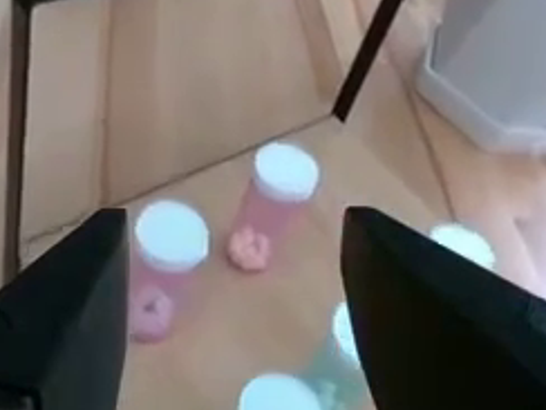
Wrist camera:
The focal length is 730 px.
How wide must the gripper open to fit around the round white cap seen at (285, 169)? approximately 25 millimeters
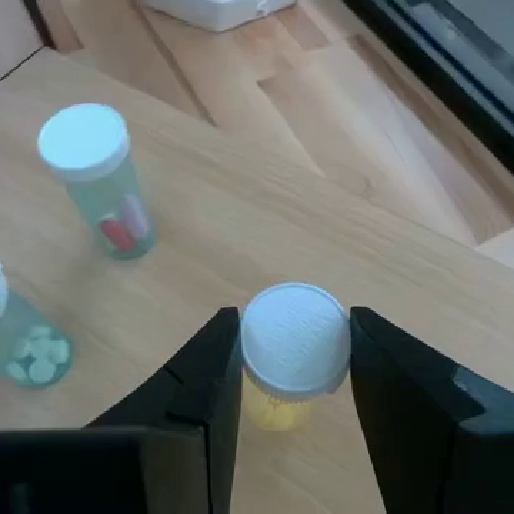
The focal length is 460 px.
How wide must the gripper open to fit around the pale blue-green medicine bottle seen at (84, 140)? approximately 23 millimeters
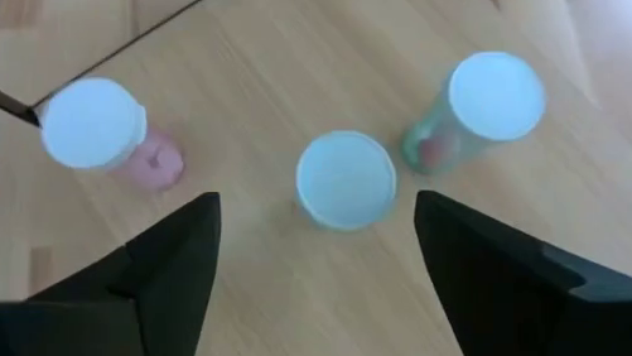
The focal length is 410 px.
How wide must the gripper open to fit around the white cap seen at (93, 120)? approximately 28 millimeters
